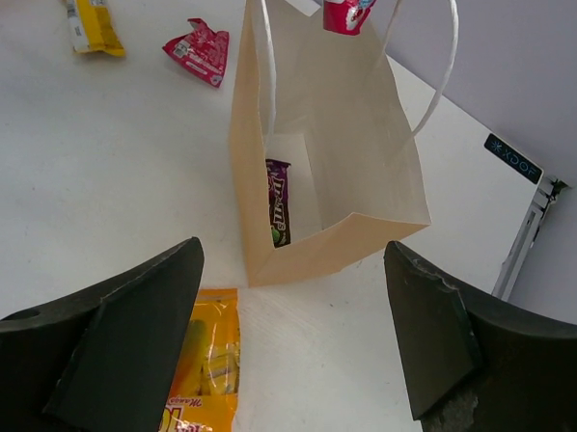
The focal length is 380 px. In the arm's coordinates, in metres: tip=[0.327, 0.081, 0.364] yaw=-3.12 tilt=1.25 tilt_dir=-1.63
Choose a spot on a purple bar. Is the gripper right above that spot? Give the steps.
Purple bar: at (277, 201)
Going straight down, the gripper lands at: (243, 312)
Error right in the picture ~ 0.034 m
Error up in the picture ~ 0.142 m
Picture right, in the arm's axes = (cos(yaw), sin(yaw)) = (cos(-3.12), sin(-3.12)) = (-1.000, -0.022)
Picture up, in the arm's axes = (-sin(yaw), cos(yaw)) = (0.022, -1.000)
Move = error right * picture right + error up * picture up = 0.034 * (-1.000, -0.022) + 0.142 * (0.022, -1.000) = (-0.031, -0.143) m
Goal = tip + move = (0.327, 0.081) + (-0.031, -0.143) = (0.296, -0.062) m
Distance to move = sqrt((-0.031)**2 + (-0.143)**2) = 0.146 m
Lined up (within 0.02 m)? 0.146 >= 0.02, so no
